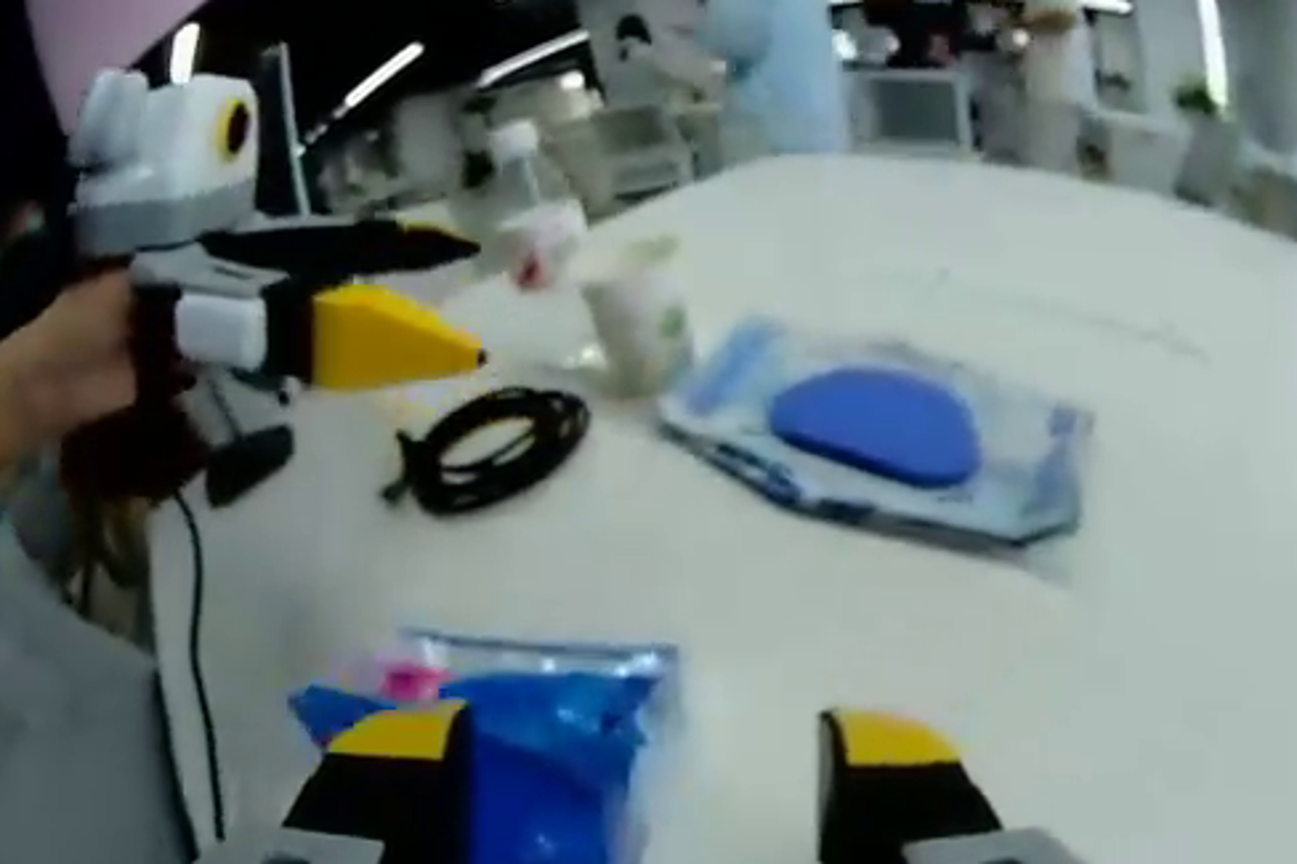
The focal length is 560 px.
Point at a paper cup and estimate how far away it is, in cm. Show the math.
Location: (628, 288)
Edges: (594, 326), (683, 311)
Size in the image = √((683 − 594)² + (326 − 311)²) = 90 px
Actual size ≈ 5.1 cm
Distance = focal length × actual size / size in the image = 560 × 5.1 / 90 = 31.7 cm
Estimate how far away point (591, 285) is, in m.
0.295
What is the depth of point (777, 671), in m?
0.180
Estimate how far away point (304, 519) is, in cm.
33.3
